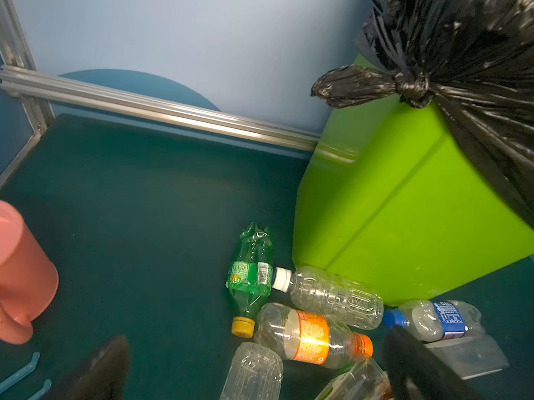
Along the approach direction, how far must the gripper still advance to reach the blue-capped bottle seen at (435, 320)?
20.2 centimeters
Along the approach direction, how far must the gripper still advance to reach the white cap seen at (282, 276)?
22.3 centimeters
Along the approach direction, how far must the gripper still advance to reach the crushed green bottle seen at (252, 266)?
23.4 centimeters
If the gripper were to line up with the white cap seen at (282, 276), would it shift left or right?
Right
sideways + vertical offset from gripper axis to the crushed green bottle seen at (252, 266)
Right by 0.7 centimeters, then down by 16.7 centimeters
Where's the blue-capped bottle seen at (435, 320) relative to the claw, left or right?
Right
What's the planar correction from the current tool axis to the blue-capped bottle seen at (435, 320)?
Right by 28.7 centimeters, then down by 24.3 centimeters
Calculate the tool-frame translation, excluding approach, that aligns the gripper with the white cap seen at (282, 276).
Right by 5.1 centimeters, then down by 17.8 centimeters
